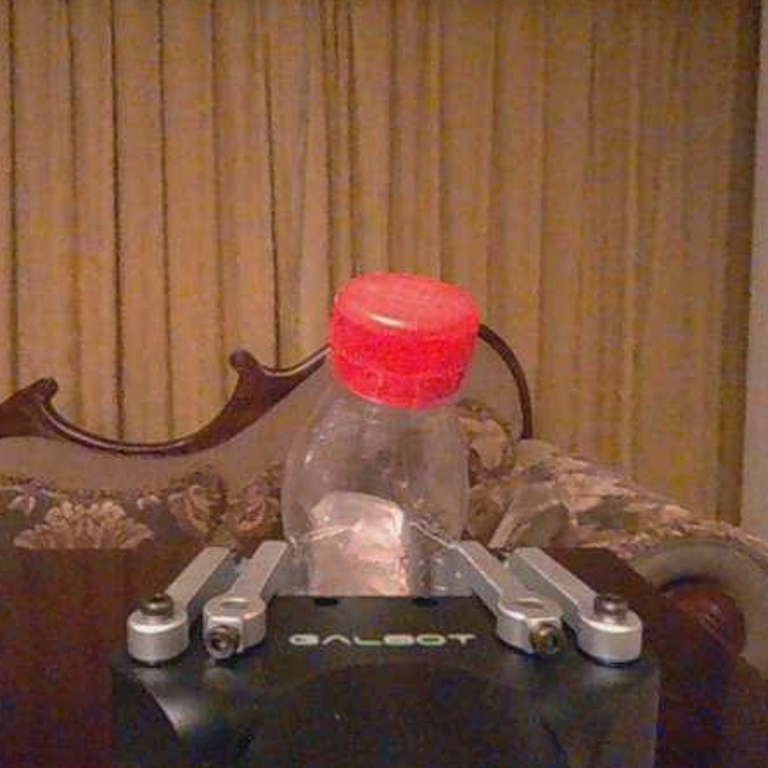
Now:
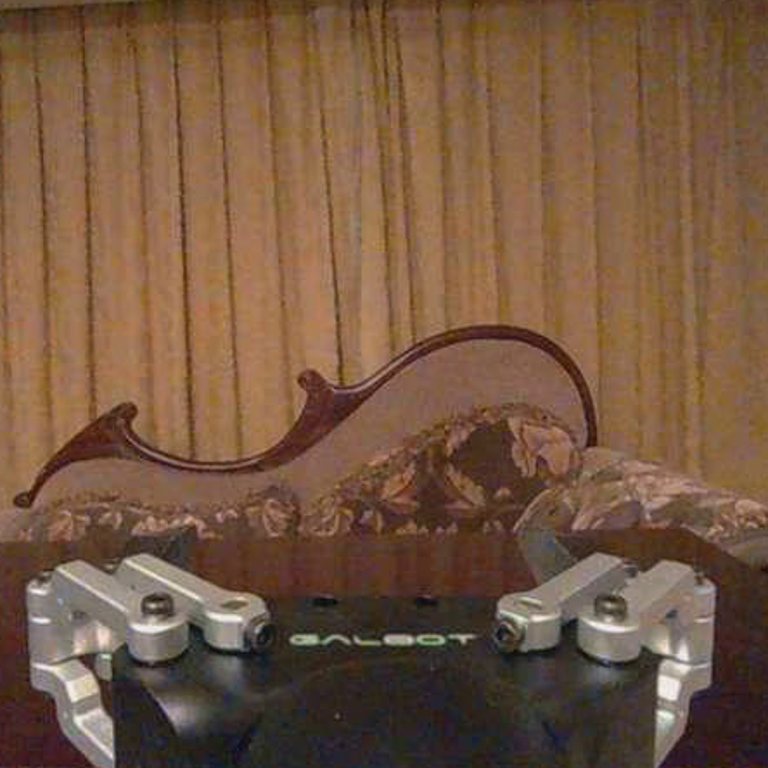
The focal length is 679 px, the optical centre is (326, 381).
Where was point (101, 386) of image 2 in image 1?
[23, 358]
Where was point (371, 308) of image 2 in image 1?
[311, 288]
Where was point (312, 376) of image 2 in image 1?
[244, 357]
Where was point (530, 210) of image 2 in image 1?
[477, 194]
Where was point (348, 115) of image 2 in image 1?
[295, 83]
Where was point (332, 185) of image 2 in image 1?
[276, 157]
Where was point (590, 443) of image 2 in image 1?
[525, 435]
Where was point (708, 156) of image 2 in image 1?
[655, 149]
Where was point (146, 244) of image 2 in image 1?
[75, 209]
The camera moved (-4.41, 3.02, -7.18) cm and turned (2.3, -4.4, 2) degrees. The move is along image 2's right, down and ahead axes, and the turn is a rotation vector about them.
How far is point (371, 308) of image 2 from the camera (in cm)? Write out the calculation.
Match in image 1: (311, 288)
Lens distortion: small
With the camera's turn undone = (311, 288) rotated by (-2.3, 4.4, -2) degrees = (360, 315)
Shift in x = 360 - 371 = -11 px
Pixels from centre = 360 - 326 = 34 px
Depth = (focal length × move right - pixels from centre × move ahead) / shift = (679 × (-4.41) - 34 × (-7.18)) / (-11) = (-2994.39 - (-244.12)) / (-11) = -2750.27 / (-11) = 250.0 cm
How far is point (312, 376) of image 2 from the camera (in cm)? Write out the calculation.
Match in image 1: (244, 357)
Lens distortion: small
With the camera's turn undone = (244, 357) rotated by (-2.3, 4.4, -2) degrees = (296, 386)
Shift in x = 296 - 312 = -16 px
Pixels from centre = 296 - 326 = -30 px
Depth = (focal length × move right - pixels from centre × move ahead) / shift = (679 × (-4.41) - (-30) × (-7.18)) / (-16) = (-2994.39 - 215.4) / (-16) = -3209.79 / (-16) = 200.6 cm
